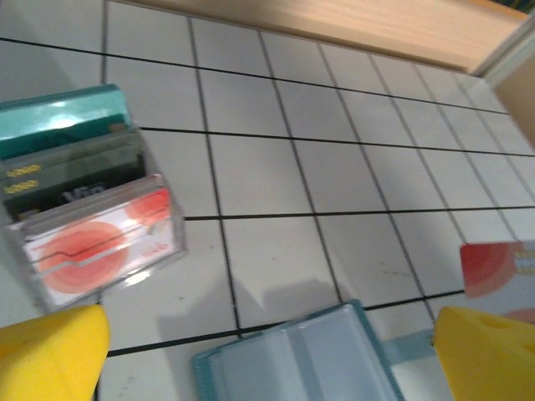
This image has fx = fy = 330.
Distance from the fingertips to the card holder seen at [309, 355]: 18.9 centimeters.
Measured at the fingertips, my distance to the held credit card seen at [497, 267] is 13.0 centimeters.
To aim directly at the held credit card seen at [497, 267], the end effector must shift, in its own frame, down.
